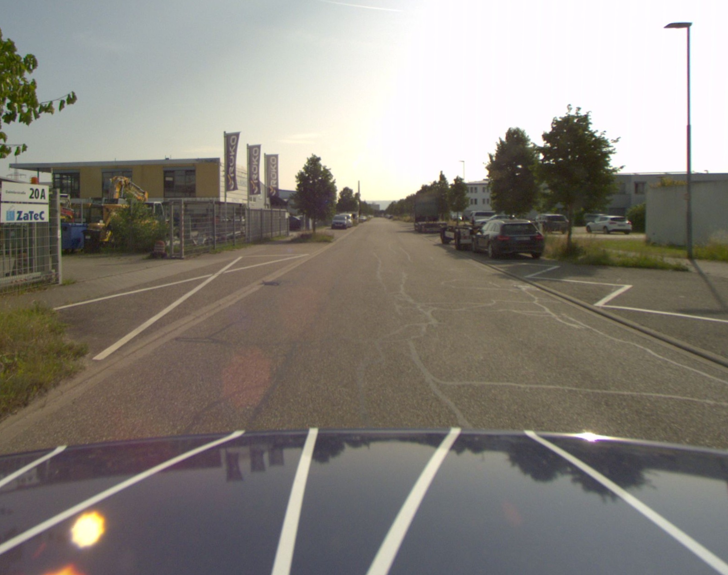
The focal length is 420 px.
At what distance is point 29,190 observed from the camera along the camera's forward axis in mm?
8064

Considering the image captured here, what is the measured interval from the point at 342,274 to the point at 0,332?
9.06 meters

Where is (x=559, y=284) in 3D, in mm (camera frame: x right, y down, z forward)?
(4848, -141, 11441)

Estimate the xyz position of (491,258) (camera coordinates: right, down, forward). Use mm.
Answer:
(4722, -1176, 16679)

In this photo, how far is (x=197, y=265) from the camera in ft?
45.8

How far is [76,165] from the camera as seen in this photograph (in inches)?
1685

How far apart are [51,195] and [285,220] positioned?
963 inches

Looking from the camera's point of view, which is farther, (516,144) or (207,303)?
(516,144)

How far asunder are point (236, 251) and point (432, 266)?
912 cm

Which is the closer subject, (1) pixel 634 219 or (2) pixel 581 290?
(2) pixel 581 290

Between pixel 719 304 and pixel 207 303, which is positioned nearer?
pixel 207 303

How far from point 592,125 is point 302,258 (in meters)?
12.0

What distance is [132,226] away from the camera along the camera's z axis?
17.7m

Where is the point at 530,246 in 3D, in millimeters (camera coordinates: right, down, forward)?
(5761, -1534, 15631)

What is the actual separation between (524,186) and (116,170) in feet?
138

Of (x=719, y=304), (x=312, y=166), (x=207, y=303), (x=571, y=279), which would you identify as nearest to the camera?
(x=207, y=303)

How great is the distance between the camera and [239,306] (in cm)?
830

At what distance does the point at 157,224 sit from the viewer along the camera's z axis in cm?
1810

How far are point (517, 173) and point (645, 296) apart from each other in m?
13.4

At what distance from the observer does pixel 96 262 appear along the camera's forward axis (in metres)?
14.4

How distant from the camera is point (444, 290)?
10.4 meters

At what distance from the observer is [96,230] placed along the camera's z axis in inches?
793

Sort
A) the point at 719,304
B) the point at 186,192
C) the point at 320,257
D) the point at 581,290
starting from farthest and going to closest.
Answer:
the point at 186,192 > the point at 320,257 > the point at 581,290 > the point at 719,304
